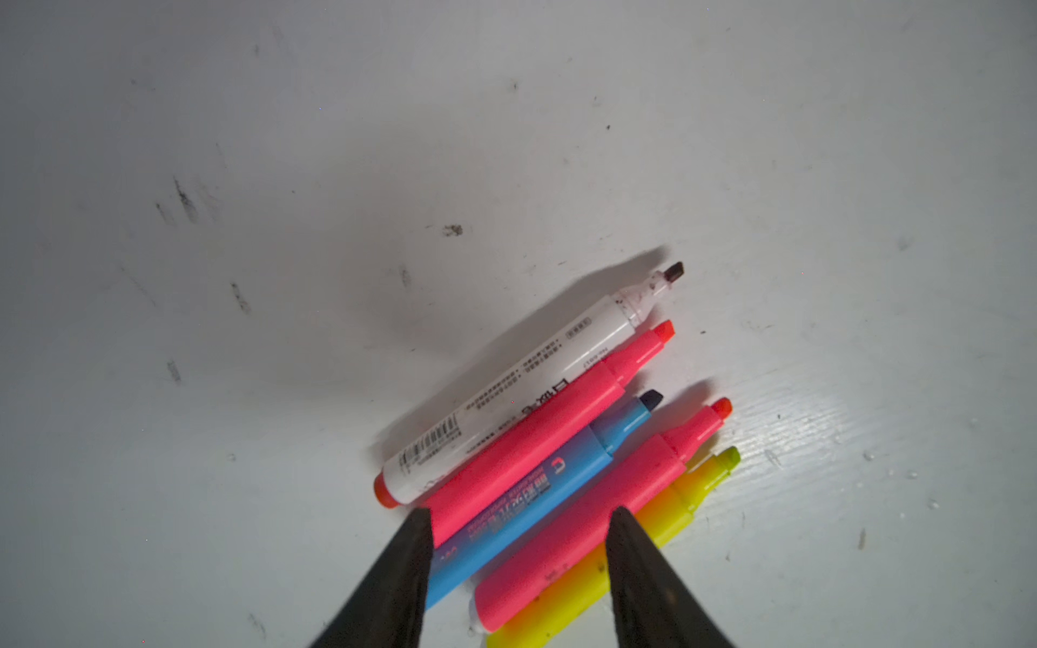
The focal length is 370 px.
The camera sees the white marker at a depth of 12.1 centimeters.
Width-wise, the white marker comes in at 1.6 centimeters.
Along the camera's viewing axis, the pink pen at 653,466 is 12.8 centimeters out.
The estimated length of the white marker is 13.1 centimeters.
